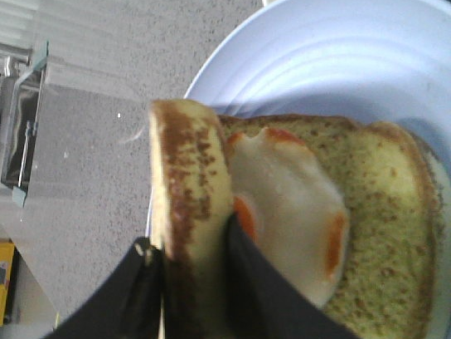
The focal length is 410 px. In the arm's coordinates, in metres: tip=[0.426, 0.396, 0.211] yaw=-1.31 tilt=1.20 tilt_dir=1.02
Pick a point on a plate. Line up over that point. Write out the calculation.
Plate: pixel (357, 50)
Where the gripper would land: (326, 272)
Offset right in the image ≈ 0.017 m
Offset up in the image ≈ 0.084 m
Image right, in the arm's axes = (cos(yaw), sin(yaw)) = (cos(-1.31), sin(-1.31)) = (0.258, -0.966)
Image up, in the arm's axes = (-sin(yaw), cos(yaw)) = (0.966, 0.258)
Move = offset right · image right + offset up · image up = 0.017 · (0.258, -0.966) + 0.084 · (0.966, 0.258) = (0.086, 0.005) m
Goal = tip + move = (0.426, 0.396) + (0.086, 0.005) = (0.512, 0.401) m
Distance to move = √(0.086² + 0.005²) = 0.086 m
Lined up before moving (within 0.02 m)? 0.086 ≥ 0.02, so no
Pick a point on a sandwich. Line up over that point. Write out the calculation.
Sandwich: pixel (363, 181)
Where the gripper would land: (326, 272)
Offset right in the image ≈ 0.016 m
Offset up in the image ≈ 0.029 m
Image right, in the arm's axes = (cos(yaw), sin(yaw)) = (cos(-1.31), sin(-1.31)) = (0.258, -0.966)
Image up, in the arm's axes = (-sin(yaw), cos(yaw)) = (0.966, 0.258)
Move = offset right · image right + offset up · image up = 0.016 · (0.258, -0.966) + 0.029 · (0.966, 0.258) = (0.032, -0.008) m
Goal = tip + move = (0.426, 0.396) + (0.032, -0.008) = (0.458, 0.388) m
Distance to move = √(0.032² + (-0.008)²) = 0.033 m
Lined up before moving (within 0.02 m)? 0.033 ≥ 0.02, so no
